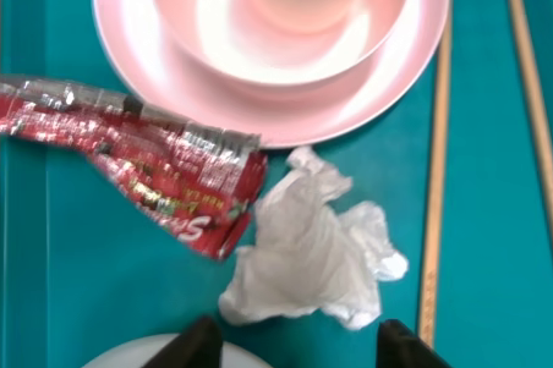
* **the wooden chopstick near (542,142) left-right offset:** right: 13 centimeters
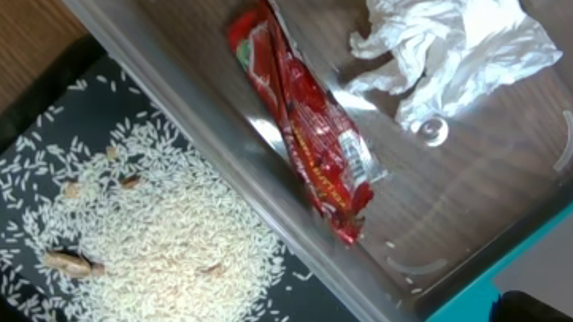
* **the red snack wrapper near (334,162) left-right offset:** right: 5 centimeters
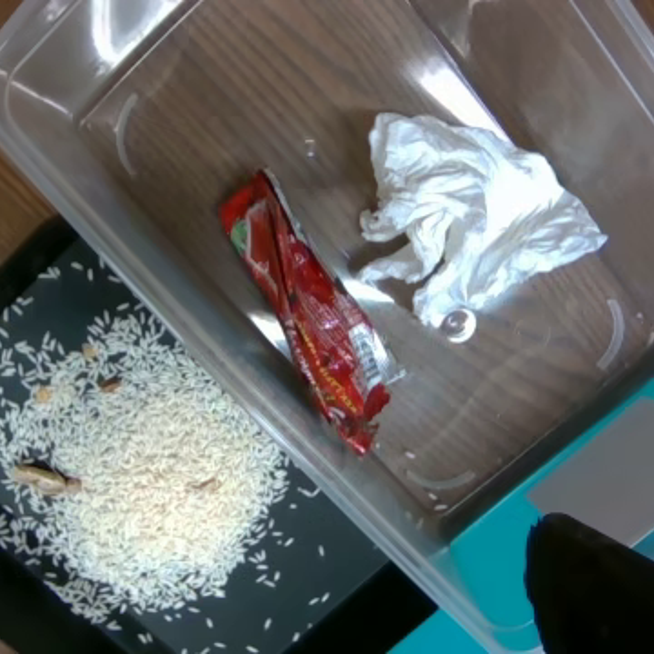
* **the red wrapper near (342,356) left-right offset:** right: 5 centimeters
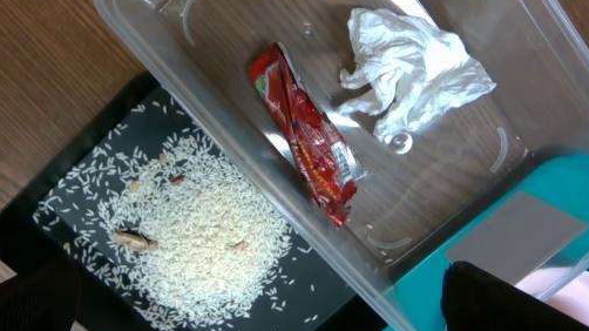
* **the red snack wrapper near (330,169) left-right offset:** right: 5 centimeters
